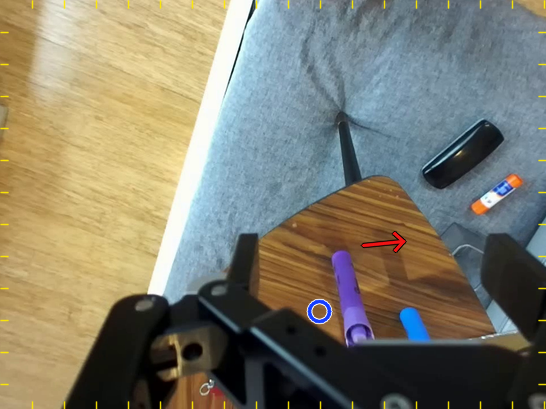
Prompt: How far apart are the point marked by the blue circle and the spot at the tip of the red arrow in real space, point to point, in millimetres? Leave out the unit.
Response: 106

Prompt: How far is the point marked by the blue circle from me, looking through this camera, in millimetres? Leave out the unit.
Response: 401

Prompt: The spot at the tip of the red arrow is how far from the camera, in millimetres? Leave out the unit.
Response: 368

